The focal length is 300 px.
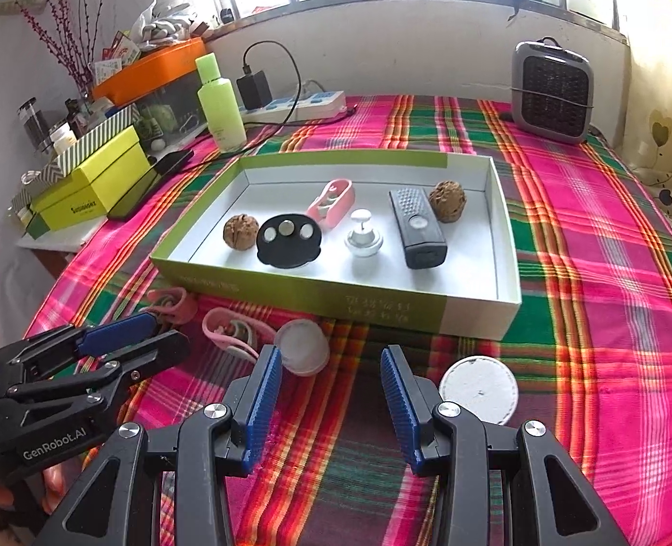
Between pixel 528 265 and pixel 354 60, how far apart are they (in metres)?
0.542

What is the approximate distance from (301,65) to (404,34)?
0.751 feet

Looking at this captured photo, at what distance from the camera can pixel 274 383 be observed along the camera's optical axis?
0.338 feet

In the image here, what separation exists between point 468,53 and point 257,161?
1.564ft

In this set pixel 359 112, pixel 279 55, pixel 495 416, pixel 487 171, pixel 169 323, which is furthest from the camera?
pixel 279 55

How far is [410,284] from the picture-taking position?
181 mm

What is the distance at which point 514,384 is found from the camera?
100mm

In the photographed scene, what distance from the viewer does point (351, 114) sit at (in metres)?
0.409

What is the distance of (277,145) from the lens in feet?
1.199

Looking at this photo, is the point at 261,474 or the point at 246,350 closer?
the point at 261,474

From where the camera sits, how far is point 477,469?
0.054m

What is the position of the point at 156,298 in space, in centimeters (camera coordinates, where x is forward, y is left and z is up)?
(19.4, 13.4, -1.9)

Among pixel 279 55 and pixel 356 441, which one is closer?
pixel 356 441

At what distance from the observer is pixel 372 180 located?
0.845ft

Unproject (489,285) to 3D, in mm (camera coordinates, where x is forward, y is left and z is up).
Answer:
(169, -96, -8)

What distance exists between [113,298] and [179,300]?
106mm

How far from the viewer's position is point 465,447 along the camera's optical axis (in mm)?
62

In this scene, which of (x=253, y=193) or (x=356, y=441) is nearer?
(x=356, y=441)

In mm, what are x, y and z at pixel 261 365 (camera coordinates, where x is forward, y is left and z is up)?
(102, 27, -33)

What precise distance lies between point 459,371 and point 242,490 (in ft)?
0.387

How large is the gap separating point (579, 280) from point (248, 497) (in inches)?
9.44

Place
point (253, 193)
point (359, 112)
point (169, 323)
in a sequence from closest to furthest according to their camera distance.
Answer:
point (169, 323) < point (253, 193) < point (359, 112)

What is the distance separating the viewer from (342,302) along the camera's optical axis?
0.158 meters
